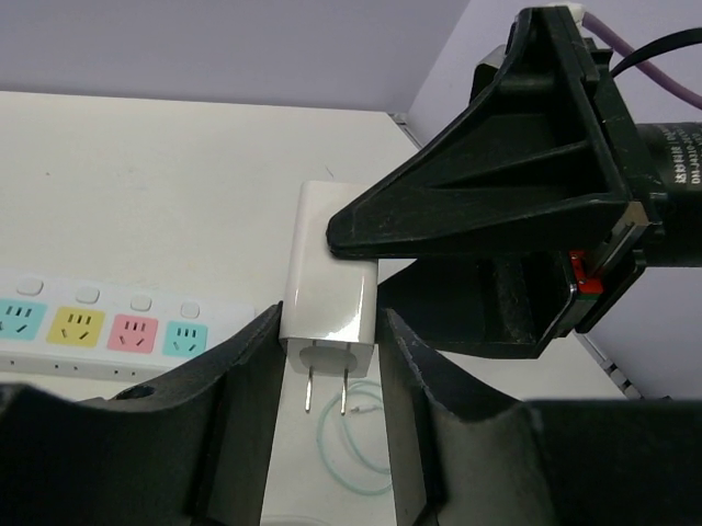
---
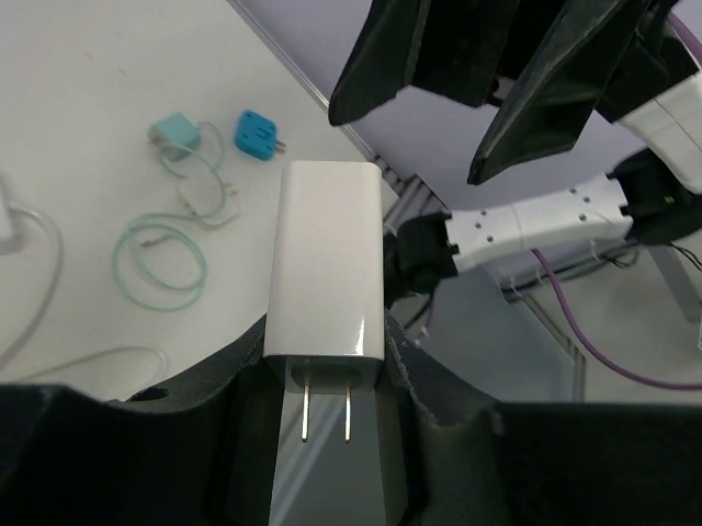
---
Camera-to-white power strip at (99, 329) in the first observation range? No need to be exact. 14 inches.
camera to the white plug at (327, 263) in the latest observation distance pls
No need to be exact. 4 inches.
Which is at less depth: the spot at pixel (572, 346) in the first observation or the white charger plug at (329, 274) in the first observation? The white charger plug at (329, 274) in the first observation.
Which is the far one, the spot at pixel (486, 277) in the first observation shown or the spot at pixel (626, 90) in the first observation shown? The spot at pixel (626, 90) in the first observation shown.
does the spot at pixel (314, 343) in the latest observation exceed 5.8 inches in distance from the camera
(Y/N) N.
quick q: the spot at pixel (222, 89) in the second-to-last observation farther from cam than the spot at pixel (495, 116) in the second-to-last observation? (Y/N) Y.
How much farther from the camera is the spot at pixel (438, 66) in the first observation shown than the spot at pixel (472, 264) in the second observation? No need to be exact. 13 inches.
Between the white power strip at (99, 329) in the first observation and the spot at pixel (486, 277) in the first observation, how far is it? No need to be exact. 12 inches.
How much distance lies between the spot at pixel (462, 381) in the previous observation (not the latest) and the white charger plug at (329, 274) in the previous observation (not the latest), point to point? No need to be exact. 2 inches.
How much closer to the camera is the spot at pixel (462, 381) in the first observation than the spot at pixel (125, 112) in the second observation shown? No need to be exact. 16 inches.
